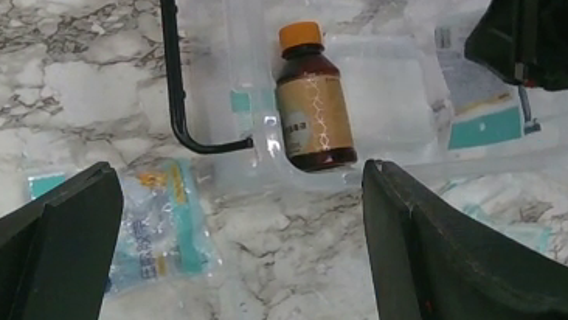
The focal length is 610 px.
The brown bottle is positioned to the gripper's right.
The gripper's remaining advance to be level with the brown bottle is 17 centimeters.
